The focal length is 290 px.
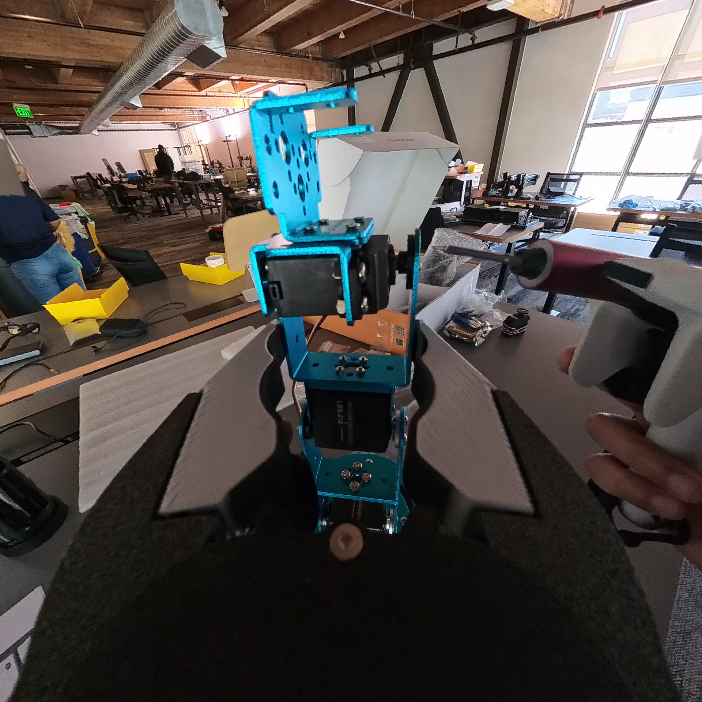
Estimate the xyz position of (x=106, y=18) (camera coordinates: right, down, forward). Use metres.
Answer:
(-3.594, -4.884, 4.330)

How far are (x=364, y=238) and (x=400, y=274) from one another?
61.0 centimetres

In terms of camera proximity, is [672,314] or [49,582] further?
[49,582]

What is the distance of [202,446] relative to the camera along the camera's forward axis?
0.073 m

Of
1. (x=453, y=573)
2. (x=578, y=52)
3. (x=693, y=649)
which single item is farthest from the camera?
(x=578, y=52)

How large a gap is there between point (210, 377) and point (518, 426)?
52.7cm

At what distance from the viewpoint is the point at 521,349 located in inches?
21.50

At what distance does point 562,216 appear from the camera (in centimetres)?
356.2

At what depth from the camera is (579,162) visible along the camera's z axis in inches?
187.54

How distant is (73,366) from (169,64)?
5.259 m

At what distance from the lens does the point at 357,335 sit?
1.927ft

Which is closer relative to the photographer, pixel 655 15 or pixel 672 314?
pixel 672 314

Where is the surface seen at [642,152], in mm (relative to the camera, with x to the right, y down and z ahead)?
(4234, -2882, 4271)

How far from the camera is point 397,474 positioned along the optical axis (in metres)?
0.186

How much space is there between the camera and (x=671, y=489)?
0.479ft

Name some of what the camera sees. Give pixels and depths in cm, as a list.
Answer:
- blue bracket-and-servo assembly (327, 281): 9.2 cm
- yellow tray (89, 302): 127.7 cm

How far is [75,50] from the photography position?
14.552ft

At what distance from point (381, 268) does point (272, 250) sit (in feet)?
0.113
